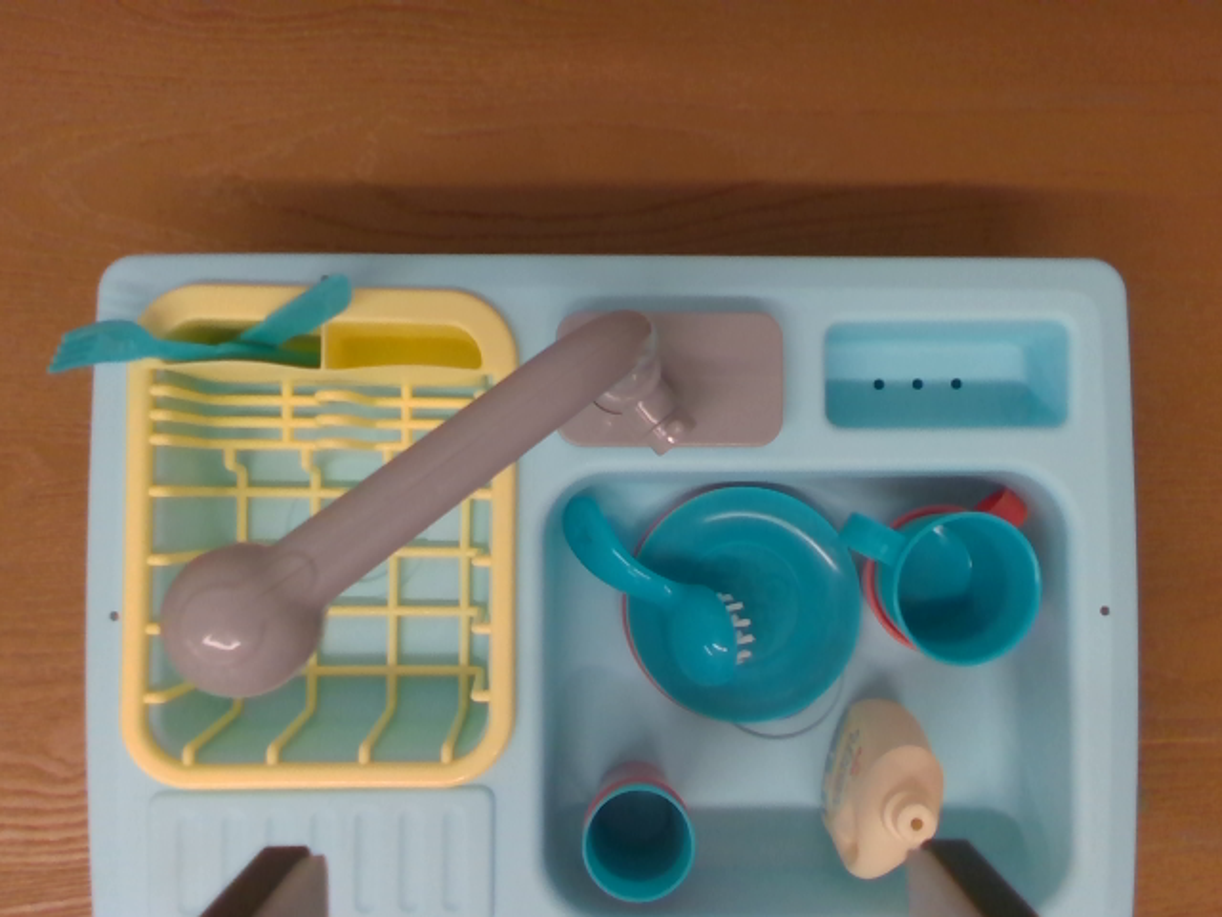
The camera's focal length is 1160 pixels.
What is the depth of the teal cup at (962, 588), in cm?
43.0
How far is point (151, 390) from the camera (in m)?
0.436
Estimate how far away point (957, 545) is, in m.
0.475
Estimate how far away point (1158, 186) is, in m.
0.554
